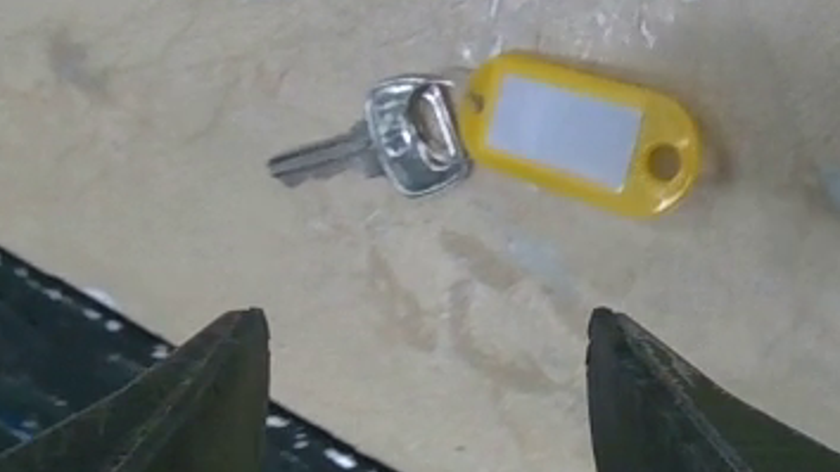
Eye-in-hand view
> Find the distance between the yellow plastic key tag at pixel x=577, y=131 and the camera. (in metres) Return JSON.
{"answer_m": 0.183}
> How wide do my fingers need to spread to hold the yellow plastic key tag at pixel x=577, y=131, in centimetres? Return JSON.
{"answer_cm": 2.1}
